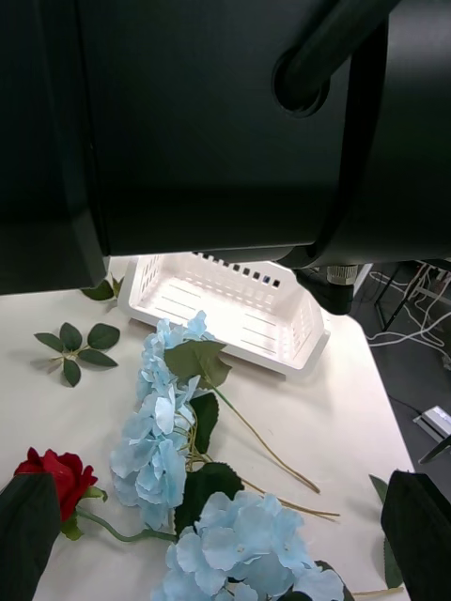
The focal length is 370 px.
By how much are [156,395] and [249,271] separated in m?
0.50

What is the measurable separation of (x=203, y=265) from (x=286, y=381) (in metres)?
0.34

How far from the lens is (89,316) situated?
2.073 feet

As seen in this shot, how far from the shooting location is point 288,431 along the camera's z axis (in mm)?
563

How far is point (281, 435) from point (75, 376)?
309mm

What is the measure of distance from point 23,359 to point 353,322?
2.631 ft

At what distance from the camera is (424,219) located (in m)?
0.08

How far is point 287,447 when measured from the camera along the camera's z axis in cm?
53.3

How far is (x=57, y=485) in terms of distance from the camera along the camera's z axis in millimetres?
320

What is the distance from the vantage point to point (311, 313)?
2.404ft

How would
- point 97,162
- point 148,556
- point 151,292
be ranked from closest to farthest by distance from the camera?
point 97,162 < point 148,556 < point 151,292

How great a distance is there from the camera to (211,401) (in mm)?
480

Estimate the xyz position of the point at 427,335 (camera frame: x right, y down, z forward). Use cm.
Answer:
(175.2, 30.1, 315.4)

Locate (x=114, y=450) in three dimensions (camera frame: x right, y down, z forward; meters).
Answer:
(-0.130, 0.178, 0.435)

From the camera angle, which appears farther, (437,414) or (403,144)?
(437,414)

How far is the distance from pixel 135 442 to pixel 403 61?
15.29 inches

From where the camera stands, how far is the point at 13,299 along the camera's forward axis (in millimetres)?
601

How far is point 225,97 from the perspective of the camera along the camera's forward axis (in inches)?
2.38

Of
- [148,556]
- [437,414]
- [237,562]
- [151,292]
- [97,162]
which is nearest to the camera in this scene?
[97,162]

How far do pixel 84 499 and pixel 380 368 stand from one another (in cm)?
236.6

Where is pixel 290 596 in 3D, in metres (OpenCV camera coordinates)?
(0.050, 0.219, 0.269)

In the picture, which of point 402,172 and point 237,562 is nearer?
point 402,172

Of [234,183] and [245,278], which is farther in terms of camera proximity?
[245,278]
